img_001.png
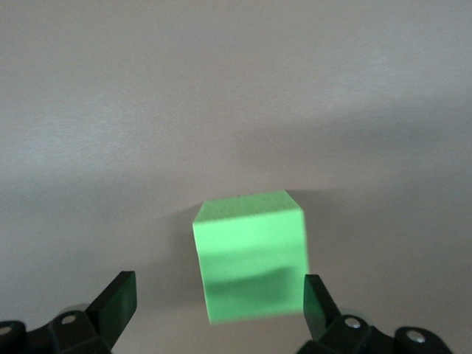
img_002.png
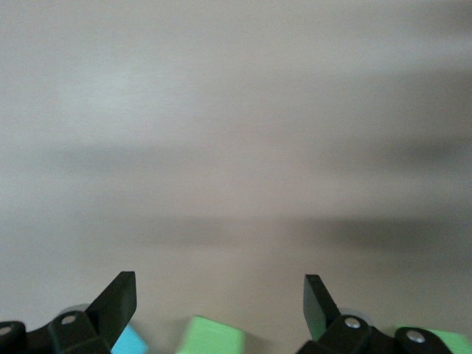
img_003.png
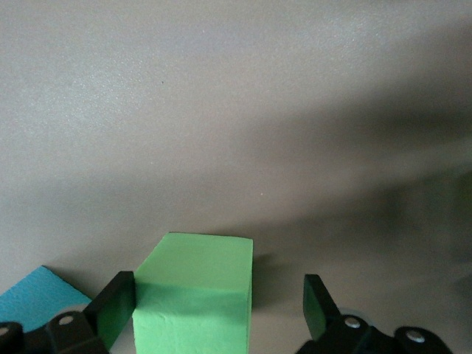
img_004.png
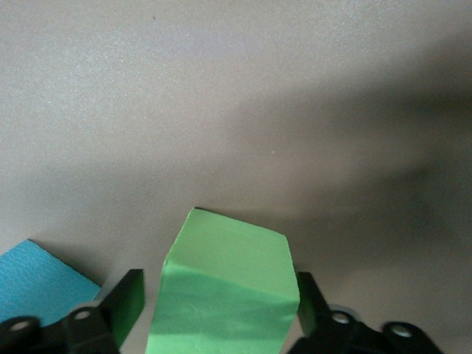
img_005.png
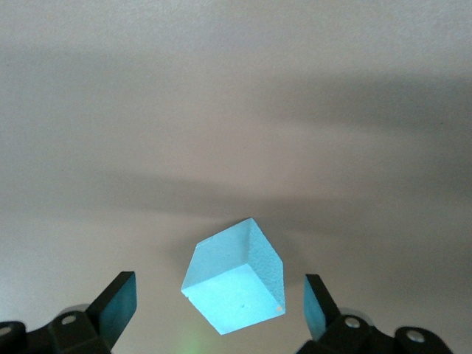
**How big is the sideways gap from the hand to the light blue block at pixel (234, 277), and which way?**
Maybe 0.8 cm to the right.

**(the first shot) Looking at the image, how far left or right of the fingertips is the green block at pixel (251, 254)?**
Just about 1.7 cm to the right.

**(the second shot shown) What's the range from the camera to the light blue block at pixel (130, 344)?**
The camera is 34.3 cm from the light blue block at pixel (130, 344).

